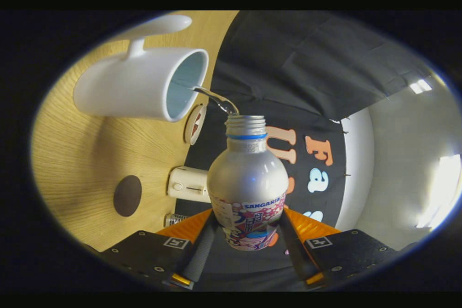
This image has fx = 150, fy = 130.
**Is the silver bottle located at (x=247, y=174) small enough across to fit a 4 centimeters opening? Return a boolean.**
False

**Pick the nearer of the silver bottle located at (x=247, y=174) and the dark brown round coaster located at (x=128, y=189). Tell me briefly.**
The silver bottle, I think.

